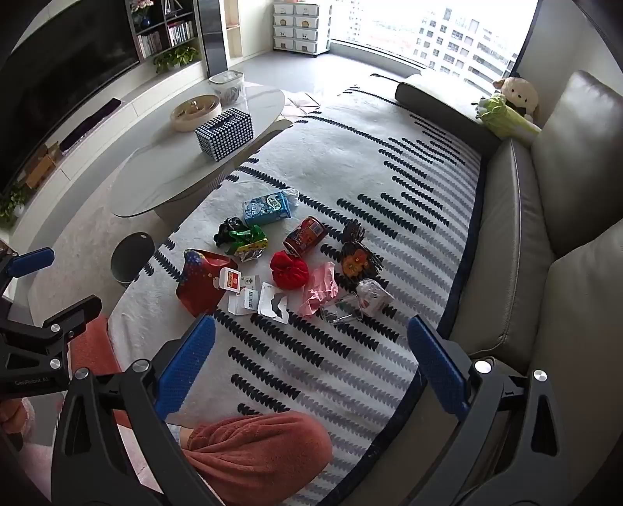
depth at the spot at pixel (435, 210): 65 centimetres
the spot at pixel (122, 331)/the spot at pixel (218, 67) farther from lens: the spot at pixel (218, 67)
closest to lens, the spot at pixel (356, 70) or the spot at pixel (212, 192): the spot at pixel (212, 192)
3D dist the spot at pixel (356, 70) to the spot at pixel (442, 164): 212 centimetres
depth of the spot at pixel (331, 275): 49 centimetres
the spot at pixel (442, 164) camera depth: 76 centimetres
distance the spot at pixel (212, 192) to the spot at pixel (331, 275): 47 centimetres
